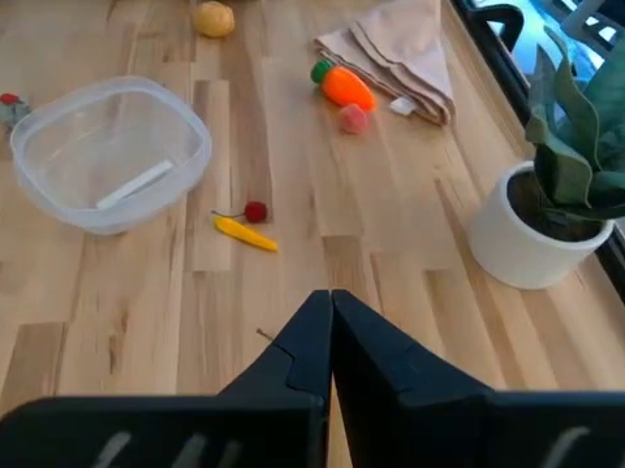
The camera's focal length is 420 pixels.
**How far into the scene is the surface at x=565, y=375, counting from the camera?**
35.4 centimetres

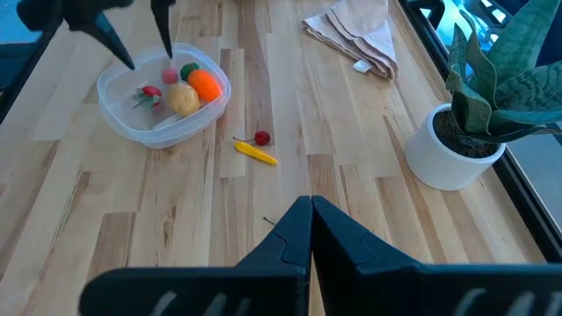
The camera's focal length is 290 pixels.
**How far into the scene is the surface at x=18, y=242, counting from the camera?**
32.0 centimetres

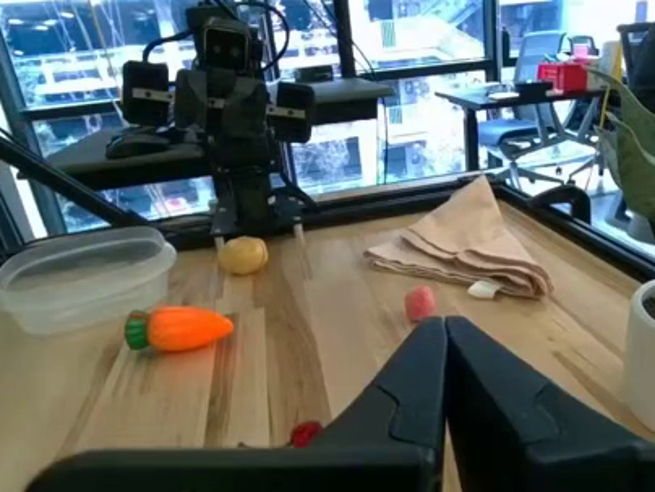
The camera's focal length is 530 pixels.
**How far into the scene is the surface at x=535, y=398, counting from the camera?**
6.7 centimetres

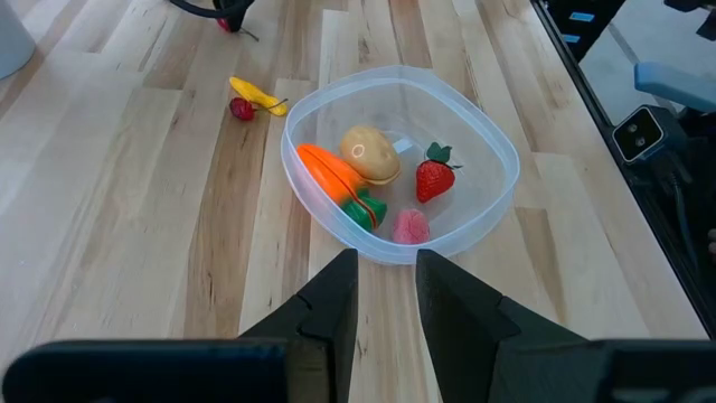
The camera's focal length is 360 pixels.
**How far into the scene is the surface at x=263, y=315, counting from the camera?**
25.1 centimetres

